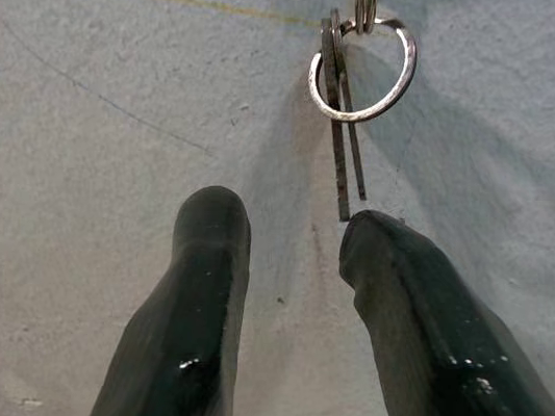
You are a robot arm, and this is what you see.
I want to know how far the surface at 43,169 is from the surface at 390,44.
Roughly 13.4 centimetres.
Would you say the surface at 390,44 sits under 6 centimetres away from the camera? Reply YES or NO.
NO.
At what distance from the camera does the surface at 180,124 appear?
14.3 centimetres from the camera.
